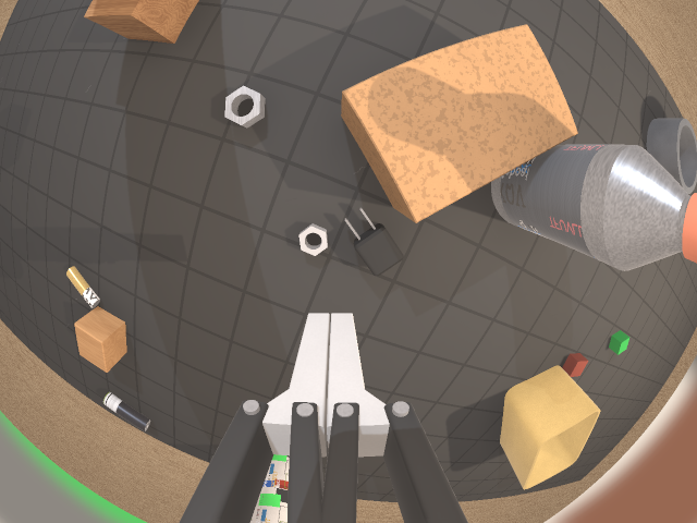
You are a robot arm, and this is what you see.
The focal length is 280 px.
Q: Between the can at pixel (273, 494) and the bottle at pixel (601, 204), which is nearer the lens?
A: The bottle
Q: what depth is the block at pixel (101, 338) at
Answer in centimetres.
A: 19.1cm
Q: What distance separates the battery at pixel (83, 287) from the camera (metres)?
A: 0.204m
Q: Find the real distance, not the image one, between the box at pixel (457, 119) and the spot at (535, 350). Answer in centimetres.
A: 26.0cm
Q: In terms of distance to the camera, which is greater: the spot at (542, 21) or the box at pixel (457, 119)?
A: The spot at (542, 21)
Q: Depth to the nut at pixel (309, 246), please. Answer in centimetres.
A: 20.6cm
